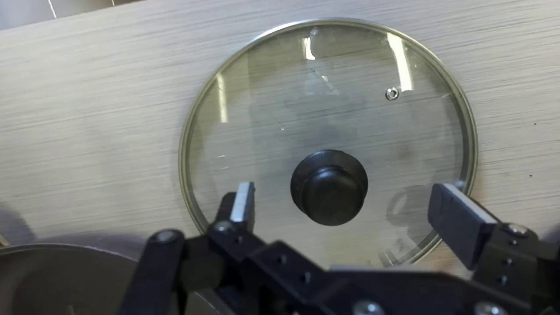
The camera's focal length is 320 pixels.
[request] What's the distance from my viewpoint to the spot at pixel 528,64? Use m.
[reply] 0.253 m
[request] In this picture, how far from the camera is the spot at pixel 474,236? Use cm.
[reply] 12.7 cm
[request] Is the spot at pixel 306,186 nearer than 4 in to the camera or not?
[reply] no
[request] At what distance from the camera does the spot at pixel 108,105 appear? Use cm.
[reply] 27.0 cm
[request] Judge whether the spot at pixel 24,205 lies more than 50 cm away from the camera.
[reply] no
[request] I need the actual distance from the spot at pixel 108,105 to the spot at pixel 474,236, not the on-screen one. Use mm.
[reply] 274 mm
